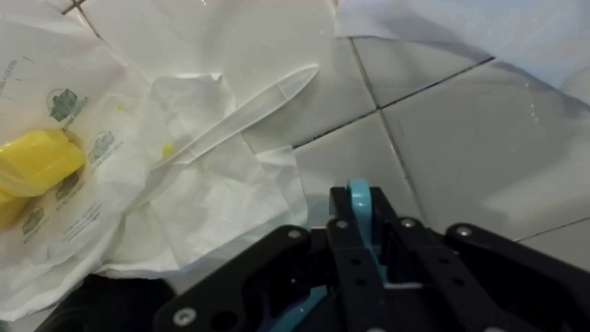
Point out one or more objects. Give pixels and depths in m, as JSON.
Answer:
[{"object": "translucent plastic utensil", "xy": [249, 115], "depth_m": 0.180}]

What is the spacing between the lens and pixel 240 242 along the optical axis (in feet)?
0.662

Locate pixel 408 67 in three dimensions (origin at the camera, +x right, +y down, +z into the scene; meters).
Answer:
(0.054, -0.049, 0.164)

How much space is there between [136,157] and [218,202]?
0.165 ft

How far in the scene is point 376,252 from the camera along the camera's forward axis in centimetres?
14.3

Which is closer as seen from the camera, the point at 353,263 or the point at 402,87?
the point at 353,263

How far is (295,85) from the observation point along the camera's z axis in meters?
0.171

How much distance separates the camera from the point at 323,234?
0.428 feet

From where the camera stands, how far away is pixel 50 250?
7.83 inches

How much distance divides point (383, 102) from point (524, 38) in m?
0.064

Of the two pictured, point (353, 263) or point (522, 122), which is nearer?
point (353, 263)

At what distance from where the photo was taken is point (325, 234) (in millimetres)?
130

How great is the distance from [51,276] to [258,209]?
0.422 feet

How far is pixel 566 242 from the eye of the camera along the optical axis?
0.648 ft

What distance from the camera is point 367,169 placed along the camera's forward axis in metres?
0.188

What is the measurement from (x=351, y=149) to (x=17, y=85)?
17.4 cm

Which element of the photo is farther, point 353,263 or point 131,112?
point 131,112

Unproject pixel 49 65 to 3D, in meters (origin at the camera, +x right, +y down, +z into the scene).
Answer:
(-0.125, -0.052, 0.170)
